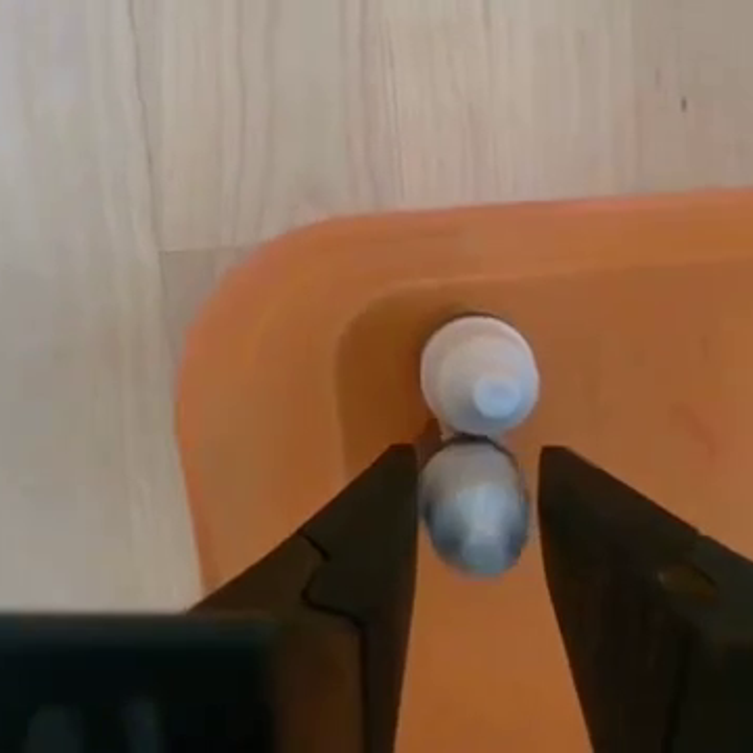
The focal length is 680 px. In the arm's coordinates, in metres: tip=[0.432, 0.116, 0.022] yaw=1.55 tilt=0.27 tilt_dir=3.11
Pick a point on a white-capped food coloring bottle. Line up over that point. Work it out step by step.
White-capped food coloring bottle: pixel (480, 377)
Where the gripper would land: (485, 493)
Offset right in the picture ≈ -0.001 m
Offset up in the picture ≈ 0.018 m
Picture right, in the arm's axes = (cos(yaw), sin(yaw)) = (cos(1.55), sin(1.55)) = (0.021, 1.000)
Picture up, in the arm's axes = (-sin(yaw), cos(yaw)) = (-1.000, 0.021)
Move = offset right × picture right + offset up × picture up = -0.001 × (0.021, 1.000) + 0.018 × (-1.000, 0.021) = (-0.018, -0.001) m
Goal = tip + move = (0.432, 0.116) + (-0.018, -0.001) = (0.414, 0.115) m
Length of the move = √((-0.018)² + (-0.001)²) = 0.018 m
Lined up before the move (within 0.02 m)? 0.018 < 0.02, so yes
